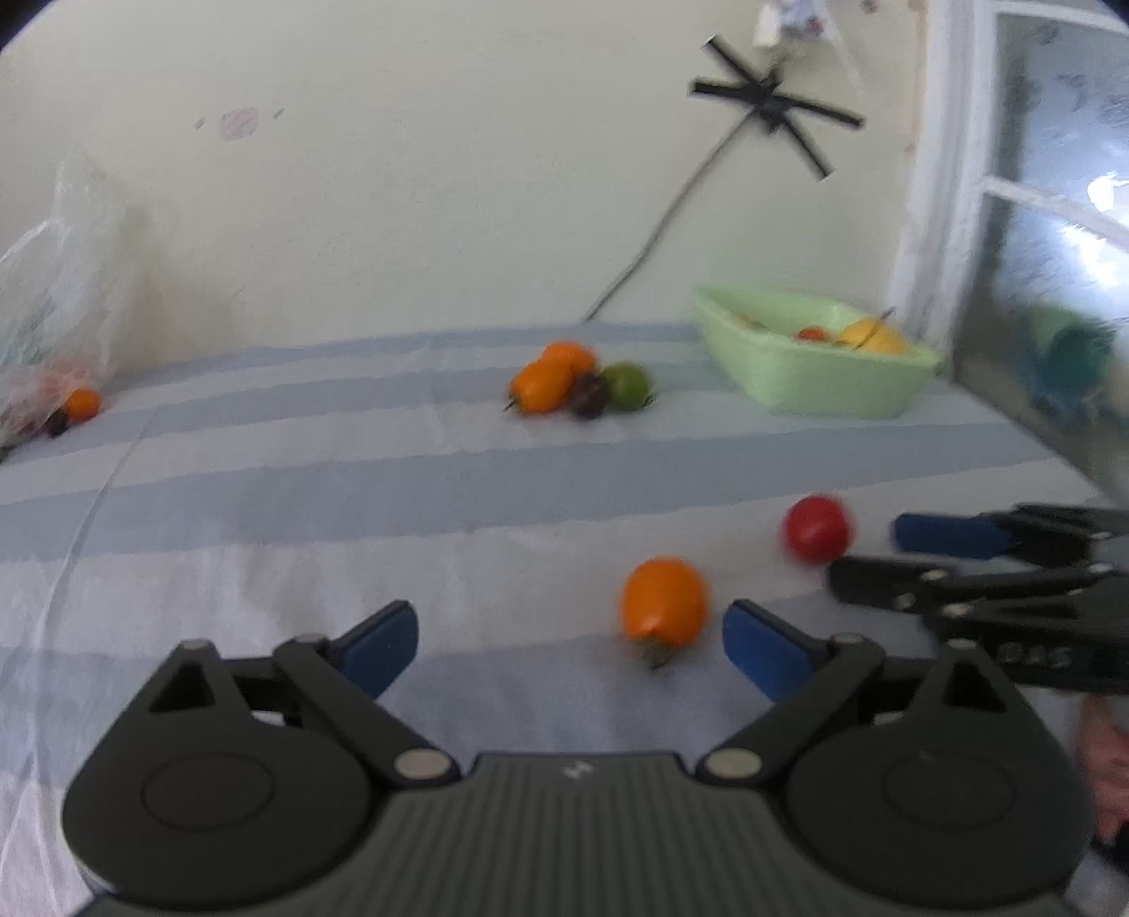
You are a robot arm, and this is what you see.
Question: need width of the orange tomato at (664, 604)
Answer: Maybe 3.0 cm.

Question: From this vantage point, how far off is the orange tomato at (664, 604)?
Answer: The depth is 15.6 cm.

